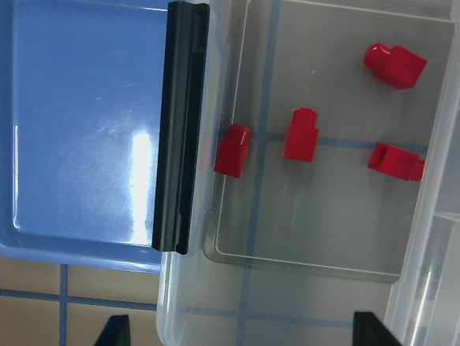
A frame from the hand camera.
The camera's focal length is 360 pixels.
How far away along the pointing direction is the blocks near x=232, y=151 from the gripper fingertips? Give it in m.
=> 0.253 m.
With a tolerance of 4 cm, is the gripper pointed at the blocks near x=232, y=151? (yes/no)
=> No.
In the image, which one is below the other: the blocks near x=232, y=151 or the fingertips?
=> The fingertips.
